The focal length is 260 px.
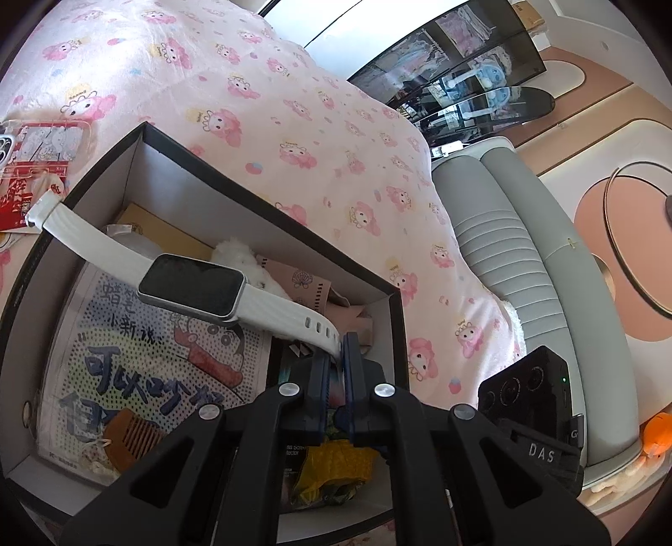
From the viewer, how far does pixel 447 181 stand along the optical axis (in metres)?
1.072

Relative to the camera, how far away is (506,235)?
2.543ft

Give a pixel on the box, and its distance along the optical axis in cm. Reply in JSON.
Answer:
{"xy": [269, 210], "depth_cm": 19.0}

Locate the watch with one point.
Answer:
(189, 290)

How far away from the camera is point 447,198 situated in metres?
1.015

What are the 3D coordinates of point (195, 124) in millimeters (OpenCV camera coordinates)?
(-191, -208, 277)

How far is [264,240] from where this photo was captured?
214 mm

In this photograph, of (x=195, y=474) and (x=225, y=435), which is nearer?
(x=195, y=474)

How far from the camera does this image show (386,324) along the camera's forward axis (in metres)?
0.279

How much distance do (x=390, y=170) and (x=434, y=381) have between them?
0.552m

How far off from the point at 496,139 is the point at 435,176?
42.4cm

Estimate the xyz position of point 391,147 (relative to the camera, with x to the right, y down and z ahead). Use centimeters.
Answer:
(19.5, -42.5, 78.2)

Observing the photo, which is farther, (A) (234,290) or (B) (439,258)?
(B) (439,258)

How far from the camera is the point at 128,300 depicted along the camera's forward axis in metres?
0.140

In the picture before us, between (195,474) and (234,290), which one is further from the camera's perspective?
(234,290)

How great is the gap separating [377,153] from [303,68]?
15.02 inches

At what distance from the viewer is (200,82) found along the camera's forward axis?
0.995ft

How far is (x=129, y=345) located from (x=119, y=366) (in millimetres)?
17

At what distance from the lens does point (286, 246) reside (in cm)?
22.1
